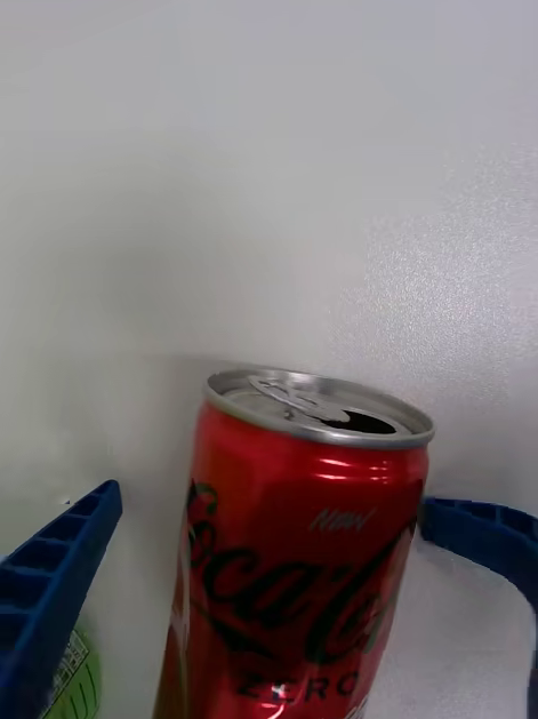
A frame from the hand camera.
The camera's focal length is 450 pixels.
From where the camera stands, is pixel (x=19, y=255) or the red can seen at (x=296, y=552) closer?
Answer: the red can seen at (x=296, y=552)
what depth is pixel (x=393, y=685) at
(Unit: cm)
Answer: 14.2 centimeters
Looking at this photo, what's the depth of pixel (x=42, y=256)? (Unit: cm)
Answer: 13.8 centimeters
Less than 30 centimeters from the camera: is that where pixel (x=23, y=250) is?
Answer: yep
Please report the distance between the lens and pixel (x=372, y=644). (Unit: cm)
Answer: 9.3 centimeters
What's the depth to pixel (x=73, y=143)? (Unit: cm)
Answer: 13.2 centimeters
